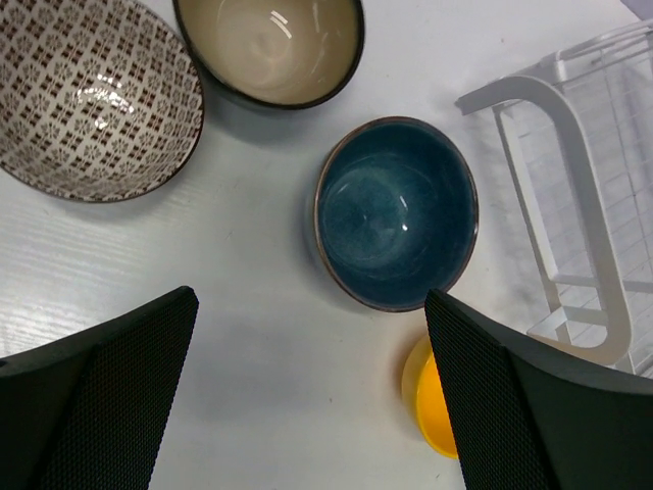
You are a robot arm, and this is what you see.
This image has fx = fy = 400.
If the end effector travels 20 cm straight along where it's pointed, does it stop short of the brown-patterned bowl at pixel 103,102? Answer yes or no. no
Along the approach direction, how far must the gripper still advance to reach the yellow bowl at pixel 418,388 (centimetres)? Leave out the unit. 3.2
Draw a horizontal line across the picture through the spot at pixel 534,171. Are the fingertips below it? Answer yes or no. yes
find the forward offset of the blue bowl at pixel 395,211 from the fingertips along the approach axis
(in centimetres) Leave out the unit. 16.7
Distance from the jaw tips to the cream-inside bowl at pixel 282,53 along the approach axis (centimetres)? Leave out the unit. 22.4
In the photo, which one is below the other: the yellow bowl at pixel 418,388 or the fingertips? the yellow bowl at pixel 418,388
